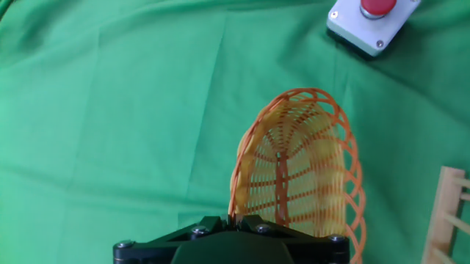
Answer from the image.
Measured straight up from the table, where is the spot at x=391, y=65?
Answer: It's 0.0 in up.
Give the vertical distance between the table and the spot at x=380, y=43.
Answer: Its height is 2.6 in.
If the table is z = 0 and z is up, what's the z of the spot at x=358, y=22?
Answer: Its height is 2.6 in.
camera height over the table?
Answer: The camera is at 17.5 in.
